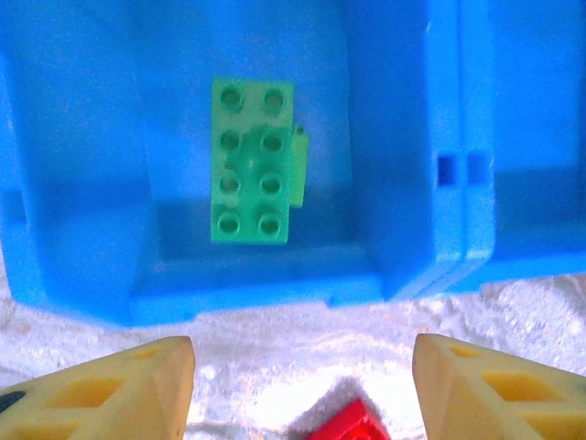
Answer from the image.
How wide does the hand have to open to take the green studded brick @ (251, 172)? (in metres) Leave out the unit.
0.031
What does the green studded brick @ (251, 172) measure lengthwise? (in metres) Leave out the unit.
0.062
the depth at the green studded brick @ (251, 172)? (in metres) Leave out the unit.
0.141
